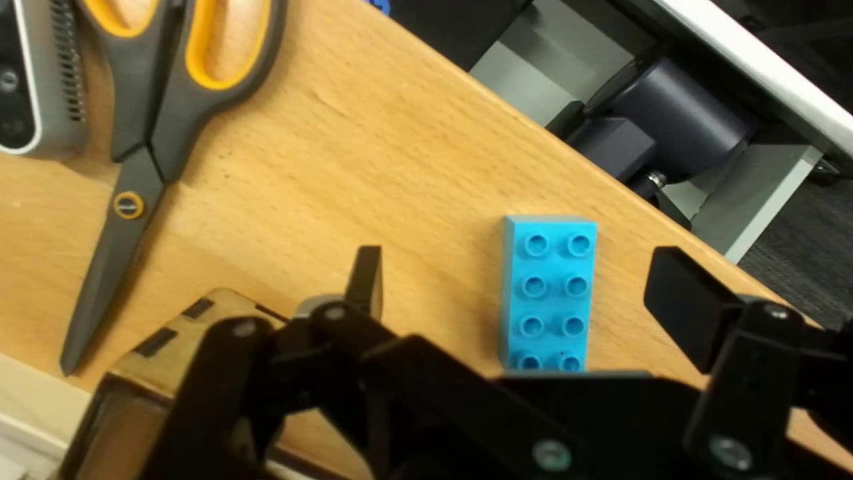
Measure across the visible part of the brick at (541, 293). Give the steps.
Actual size ≈ 3.7 cm
Edges: (502, 292), (591, 295)
Apparent size = √((591 - 502)² + (295 - 292)²) = 89 px
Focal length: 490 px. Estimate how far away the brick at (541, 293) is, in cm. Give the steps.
Distance = focal length · actual size / apparent size = 490 · 3.7 / 89 = 20.4 cm
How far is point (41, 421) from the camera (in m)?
0.200
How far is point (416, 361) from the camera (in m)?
0.089
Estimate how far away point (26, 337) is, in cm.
20.2
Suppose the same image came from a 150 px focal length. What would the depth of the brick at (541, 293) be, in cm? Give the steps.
Distance = focal length · actual size / apparent size = 150 · 3.7 / 89 = 6.2 cm
